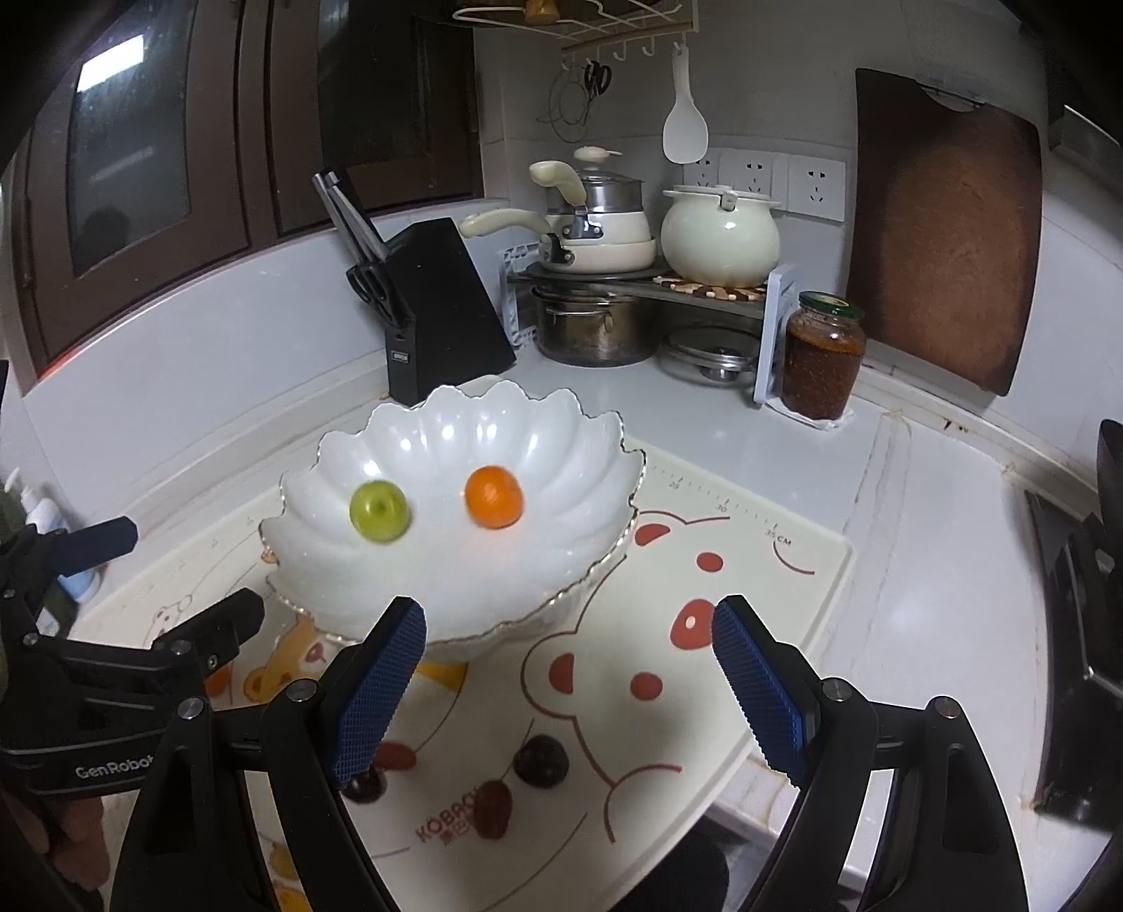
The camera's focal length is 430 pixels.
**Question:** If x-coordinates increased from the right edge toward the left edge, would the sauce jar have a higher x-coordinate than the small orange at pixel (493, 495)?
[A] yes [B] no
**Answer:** B

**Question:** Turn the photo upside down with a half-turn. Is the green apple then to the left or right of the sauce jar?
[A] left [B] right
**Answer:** B

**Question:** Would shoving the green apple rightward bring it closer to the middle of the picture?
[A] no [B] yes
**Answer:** B

